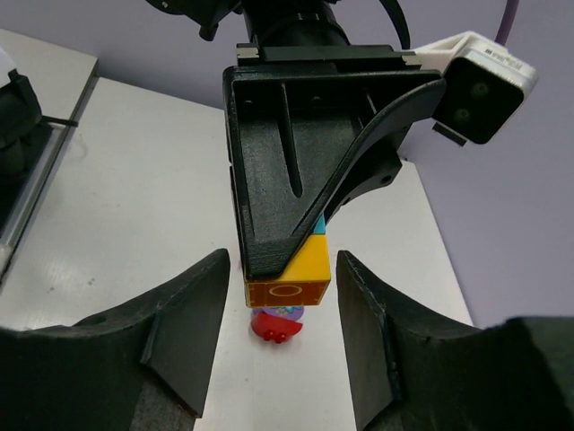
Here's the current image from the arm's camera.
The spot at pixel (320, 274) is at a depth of 13 centimeters.
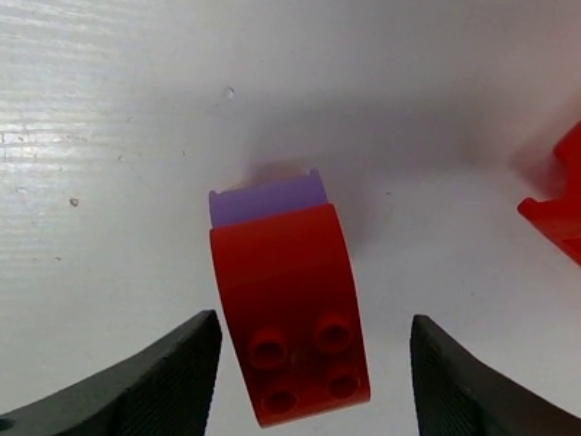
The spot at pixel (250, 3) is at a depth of 17 centimeters.
